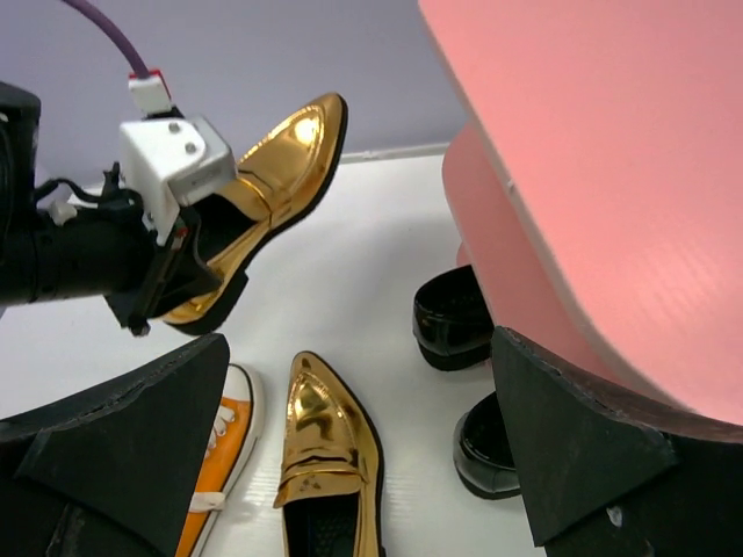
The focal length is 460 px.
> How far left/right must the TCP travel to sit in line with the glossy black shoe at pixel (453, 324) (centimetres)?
8.3 to the right
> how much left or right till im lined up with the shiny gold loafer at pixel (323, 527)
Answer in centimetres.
4.4 to the left
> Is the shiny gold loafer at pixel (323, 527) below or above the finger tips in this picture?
below
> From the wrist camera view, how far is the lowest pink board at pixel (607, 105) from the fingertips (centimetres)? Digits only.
16.1
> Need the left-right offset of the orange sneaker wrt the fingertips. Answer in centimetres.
14.6 to the left
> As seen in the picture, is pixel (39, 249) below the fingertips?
no
